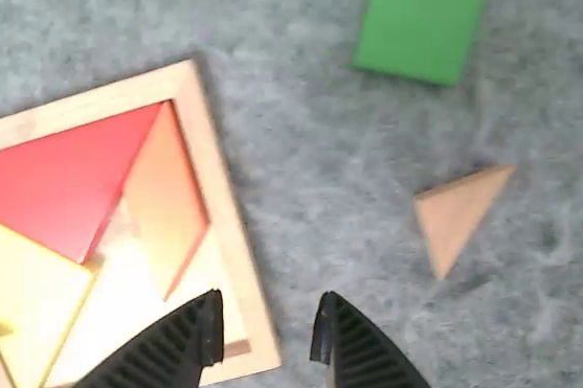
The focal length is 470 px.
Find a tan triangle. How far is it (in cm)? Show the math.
Location: (458, 214)
Edge pixels: (427, 190), (478, 224)
Apparent size = sqrt((478 - 427)**2 + (224 - 190)**2) = 61 px
Physical size ~ 2.2 cm
Distance from the camera = focal length * physical size / apparent size = 470 * 2.2 / 61 = 17.0 cm
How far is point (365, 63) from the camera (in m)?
0.162
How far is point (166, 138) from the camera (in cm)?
17.1
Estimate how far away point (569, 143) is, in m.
0.171
